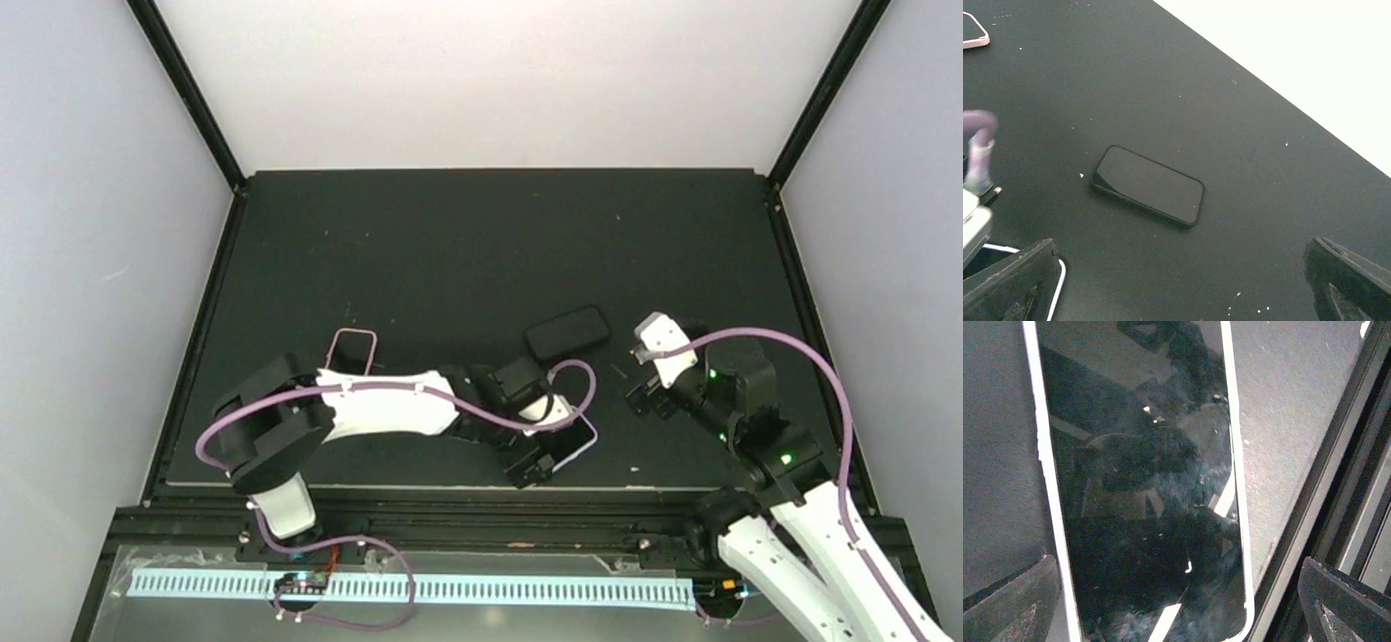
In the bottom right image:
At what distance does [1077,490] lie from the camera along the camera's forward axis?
103mm

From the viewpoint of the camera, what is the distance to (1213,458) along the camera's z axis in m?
0.118

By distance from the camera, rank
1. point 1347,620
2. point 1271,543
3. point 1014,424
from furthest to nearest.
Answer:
point 1271,543
point 1014,424
point 1347,620

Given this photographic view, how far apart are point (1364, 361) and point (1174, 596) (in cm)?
15.6

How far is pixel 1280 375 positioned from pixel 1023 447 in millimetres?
119

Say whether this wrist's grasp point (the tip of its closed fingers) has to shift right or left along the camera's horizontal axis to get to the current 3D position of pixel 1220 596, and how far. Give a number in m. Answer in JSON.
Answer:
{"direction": "right", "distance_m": 0.019}

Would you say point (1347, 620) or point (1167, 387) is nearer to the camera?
point (1347, 620)

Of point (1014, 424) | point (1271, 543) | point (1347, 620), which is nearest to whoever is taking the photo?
point (1347, 620)

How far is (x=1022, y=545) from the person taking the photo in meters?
0.101

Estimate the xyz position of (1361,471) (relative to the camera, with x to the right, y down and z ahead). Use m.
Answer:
(0.101, -0.007, 0.142)

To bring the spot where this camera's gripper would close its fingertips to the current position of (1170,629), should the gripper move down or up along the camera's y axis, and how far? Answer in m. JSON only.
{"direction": "down", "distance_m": 0.032}

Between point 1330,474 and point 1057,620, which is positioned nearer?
point 1057,620

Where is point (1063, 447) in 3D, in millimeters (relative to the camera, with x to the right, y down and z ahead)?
(-44, -14, 101)

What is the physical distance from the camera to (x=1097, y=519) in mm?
106

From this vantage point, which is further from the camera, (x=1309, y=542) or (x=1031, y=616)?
(x=1309, y=542)

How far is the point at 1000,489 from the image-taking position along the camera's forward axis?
98 millimetres

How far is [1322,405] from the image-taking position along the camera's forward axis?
13.4cm

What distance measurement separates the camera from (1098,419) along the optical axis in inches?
4.10

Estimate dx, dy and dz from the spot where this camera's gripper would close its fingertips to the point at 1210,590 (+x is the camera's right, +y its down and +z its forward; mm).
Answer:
(15, 16, 25)

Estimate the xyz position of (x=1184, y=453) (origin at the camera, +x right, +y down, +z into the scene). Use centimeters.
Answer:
(0.3, -1.3, 11.4)

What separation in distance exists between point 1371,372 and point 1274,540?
0.347 ft

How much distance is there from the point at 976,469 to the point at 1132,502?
0.058m

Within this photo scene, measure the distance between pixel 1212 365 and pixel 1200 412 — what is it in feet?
0.072

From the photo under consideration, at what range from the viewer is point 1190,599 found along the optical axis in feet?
0.386

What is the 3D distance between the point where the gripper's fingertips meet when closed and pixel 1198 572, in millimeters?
25

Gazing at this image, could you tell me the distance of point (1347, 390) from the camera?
13.8cm
